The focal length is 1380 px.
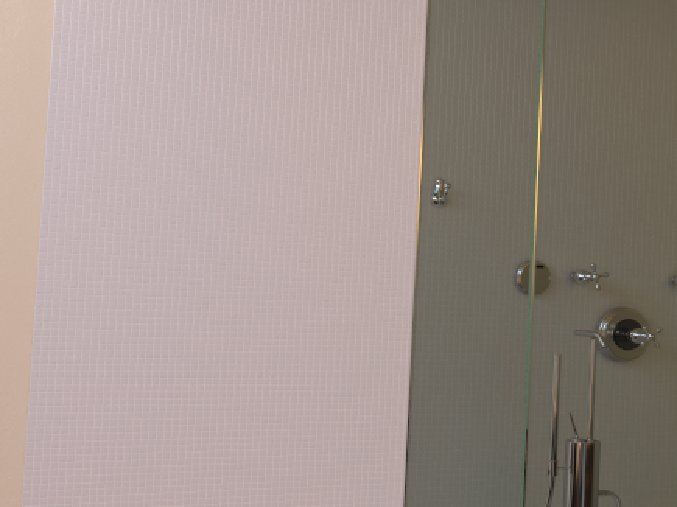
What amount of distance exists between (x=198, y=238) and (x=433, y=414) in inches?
32.1

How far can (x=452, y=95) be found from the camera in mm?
3877

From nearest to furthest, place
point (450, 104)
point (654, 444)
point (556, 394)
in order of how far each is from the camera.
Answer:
1. point (654, 444)
2. point (556, 394)
3. point (450, 104)

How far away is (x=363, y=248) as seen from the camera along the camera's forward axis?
13.0ft

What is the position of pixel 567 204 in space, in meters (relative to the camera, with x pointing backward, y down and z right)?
(-3.28, -0.12, 0.55)

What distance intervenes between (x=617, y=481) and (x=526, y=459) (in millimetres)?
393

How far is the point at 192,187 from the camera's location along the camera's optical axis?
3.78 meters

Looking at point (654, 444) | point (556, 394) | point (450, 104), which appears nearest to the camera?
point (654, 444)

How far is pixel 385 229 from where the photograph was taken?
13.1 ft

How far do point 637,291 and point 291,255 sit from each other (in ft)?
3.93

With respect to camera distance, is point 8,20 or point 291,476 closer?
point 8,20

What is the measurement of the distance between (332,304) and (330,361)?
163mm

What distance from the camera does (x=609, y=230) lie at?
3107 mm

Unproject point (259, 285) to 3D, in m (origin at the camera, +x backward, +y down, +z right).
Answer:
(-3.85, 0.09, -0.22)

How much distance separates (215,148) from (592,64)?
1.12 m

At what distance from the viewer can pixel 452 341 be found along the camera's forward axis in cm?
380

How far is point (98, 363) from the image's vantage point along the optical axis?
369 centimetres

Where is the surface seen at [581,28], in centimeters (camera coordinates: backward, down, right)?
(-327, -54, 58)

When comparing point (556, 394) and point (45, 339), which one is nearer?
point (556, 394)

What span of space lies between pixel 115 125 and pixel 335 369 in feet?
2.99

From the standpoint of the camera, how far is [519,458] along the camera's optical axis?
11.3 ft

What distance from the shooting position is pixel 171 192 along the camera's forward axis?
12.3ft
